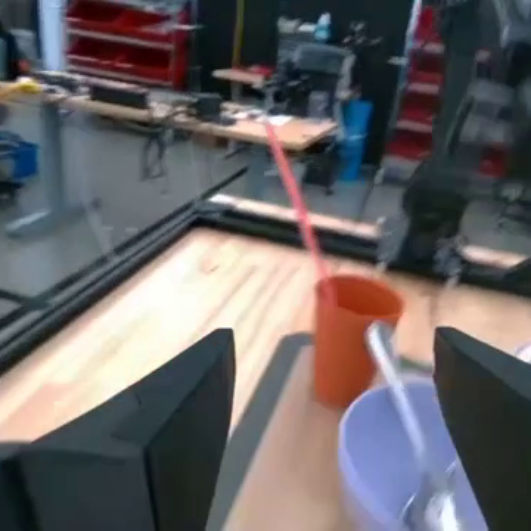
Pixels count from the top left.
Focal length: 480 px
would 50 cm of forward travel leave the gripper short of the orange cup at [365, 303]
no
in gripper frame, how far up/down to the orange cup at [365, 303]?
13.1 cm down
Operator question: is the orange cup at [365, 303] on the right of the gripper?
yes
